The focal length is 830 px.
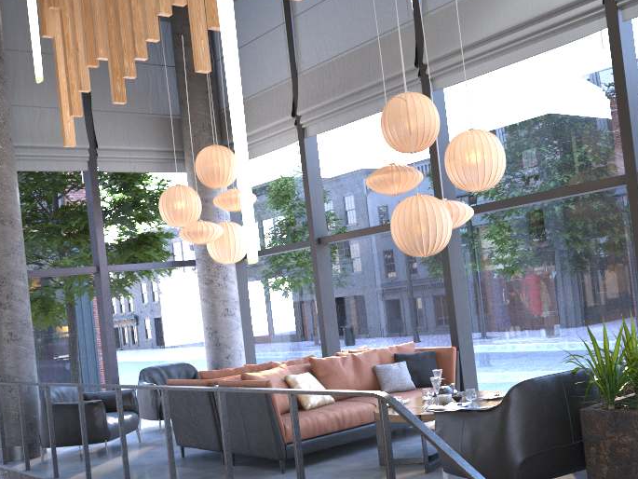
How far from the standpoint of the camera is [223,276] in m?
10.5

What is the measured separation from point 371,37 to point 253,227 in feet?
20.5

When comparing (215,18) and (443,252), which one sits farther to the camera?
(443,252)

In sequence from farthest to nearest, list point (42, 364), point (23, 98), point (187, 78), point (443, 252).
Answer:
point (42, 364) > point (187, 78) > point (23, 98) > point (443, 252)

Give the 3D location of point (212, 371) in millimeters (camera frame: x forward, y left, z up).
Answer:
(7448, 953, -1187)

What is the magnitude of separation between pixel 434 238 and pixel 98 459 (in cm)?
429

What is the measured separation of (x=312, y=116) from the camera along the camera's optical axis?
941 cm

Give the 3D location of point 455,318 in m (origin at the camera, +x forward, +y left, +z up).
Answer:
(7.81, -1.31, -0.75)

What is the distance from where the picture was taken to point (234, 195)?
8841 mm

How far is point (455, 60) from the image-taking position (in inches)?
301

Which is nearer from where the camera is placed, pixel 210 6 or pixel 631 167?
pixel 210 6

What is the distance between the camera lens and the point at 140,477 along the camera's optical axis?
7013 mm

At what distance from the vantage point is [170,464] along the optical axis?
5675 millimetres

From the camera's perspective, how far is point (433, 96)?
799 cm

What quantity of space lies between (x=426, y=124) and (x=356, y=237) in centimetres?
283

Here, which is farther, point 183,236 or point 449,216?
point 183,236

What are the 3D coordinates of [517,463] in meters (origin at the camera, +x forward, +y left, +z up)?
(4.57, -1.12, -1.26)

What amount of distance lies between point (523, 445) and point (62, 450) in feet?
20.1

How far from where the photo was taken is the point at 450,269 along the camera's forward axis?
25.7 ft

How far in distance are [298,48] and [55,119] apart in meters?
3.02

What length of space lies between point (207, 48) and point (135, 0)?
114 cm

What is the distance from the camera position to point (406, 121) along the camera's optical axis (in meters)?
6.32

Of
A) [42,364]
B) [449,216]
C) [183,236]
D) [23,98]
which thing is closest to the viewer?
[449,216]
